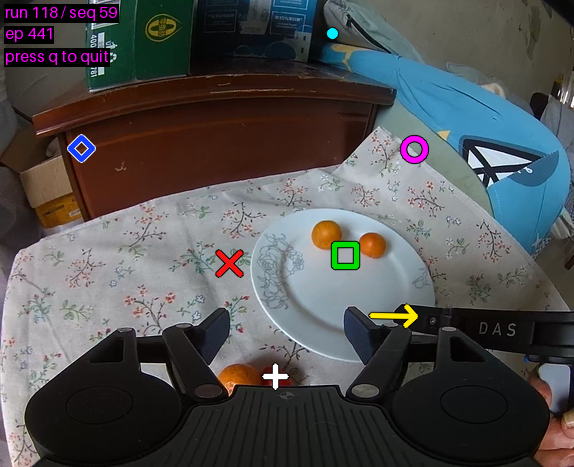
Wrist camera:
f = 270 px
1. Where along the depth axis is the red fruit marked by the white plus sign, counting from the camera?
0.187m.
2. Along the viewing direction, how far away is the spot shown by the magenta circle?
It's about 0.354m away.
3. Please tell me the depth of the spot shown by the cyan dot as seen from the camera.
Looks like 0.416m.
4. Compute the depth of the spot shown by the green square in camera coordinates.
Maybe 0.306m.
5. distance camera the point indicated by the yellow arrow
Somewhere near 0.161m.
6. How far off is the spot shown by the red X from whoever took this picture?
It's roughly 0.280m from the lens.
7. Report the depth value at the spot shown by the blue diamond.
Roughly 0.220m from the viewpoint.
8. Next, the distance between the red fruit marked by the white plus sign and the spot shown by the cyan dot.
Best guess: 0.595m.
